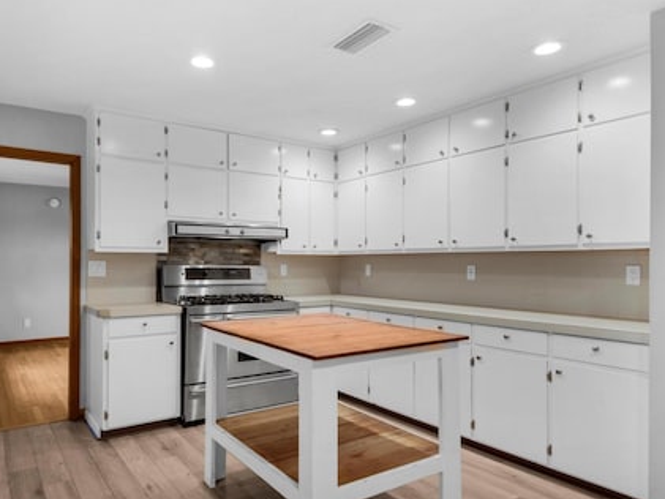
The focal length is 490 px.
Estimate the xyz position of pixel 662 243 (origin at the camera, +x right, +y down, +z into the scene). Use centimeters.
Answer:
(152, -3, 234)

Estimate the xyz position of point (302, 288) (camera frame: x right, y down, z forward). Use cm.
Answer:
(-33, 41, 512)

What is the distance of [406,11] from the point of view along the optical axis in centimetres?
229

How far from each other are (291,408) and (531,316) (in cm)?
163

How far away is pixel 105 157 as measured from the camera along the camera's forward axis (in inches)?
142

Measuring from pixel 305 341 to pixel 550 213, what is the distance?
1884 mm

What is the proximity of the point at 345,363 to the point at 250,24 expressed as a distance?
1692mm

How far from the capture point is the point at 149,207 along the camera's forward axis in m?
3.81

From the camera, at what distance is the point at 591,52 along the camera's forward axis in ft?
9.15

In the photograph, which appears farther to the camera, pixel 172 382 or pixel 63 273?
pixel 63 273

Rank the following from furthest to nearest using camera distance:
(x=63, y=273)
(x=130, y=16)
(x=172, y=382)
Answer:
(x=63, y=273), (x=172, y=382), (x=130, y=16)

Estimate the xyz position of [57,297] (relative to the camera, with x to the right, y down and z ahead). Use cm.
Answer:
(-395, 69, 672)

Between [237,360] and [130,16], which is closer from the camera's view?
[130,16]

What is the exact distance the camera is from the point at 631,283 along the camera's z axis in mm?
3067

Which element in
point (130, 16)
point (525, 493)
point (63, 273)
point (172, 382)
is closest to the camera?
point (130, 16)

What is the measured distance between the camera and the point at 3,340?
6347mm

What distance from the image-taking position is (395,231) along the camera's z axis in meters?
4.22

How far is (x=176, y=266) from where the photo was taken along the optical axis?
13.6ft

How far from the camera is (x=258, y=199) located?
4.44m

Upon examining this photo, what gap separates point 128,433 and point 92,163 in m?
2.05

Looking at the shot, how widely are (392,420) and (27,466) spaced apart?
2.56 metres

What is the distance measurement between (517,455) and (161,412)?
8.14ft

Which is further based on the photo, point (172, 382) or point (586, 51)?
point (172, 382)
